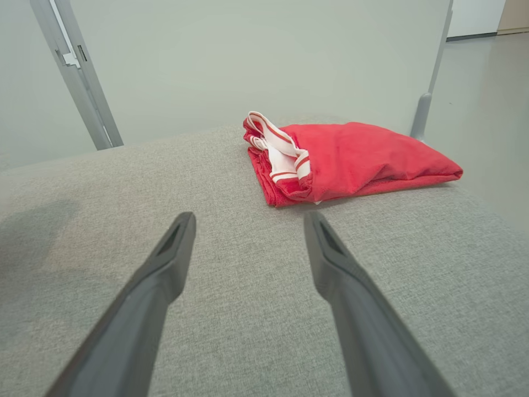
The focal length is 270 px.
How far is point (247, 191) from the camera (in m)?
0.295
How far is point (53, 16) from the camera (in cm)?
57.4
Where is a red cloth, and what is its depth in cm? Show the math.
Pixel: (319, 163)
Endpoints: (250, 158), (455, 179)
Size in pixels = sqrt((455 - 250)^2 + (179 - 158)^2) = 206 px
Physical size ≈ 22.6 cm
Depth = focal length * physical size / size in pixels = 270 * 22.6 / 206 = 29.6 cm
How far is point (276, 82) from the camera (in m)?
0.762
